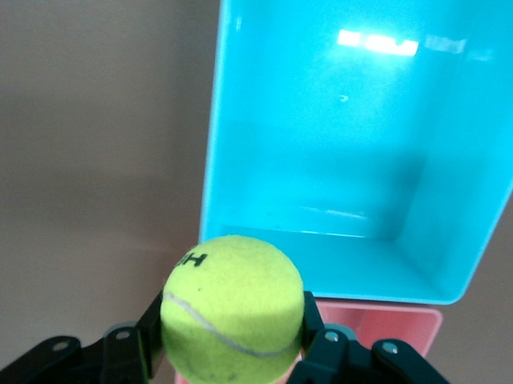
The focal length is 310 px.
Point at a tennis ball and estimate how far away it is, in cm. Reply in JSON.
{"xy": [232, 308], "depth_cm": 11.5}
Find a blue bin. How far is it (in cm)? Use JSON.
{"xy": [361, 154], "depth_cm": 33.4}
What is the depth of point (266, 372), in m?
0.116
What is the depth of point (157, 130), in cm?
30.2
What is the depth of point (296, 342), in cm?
12.6
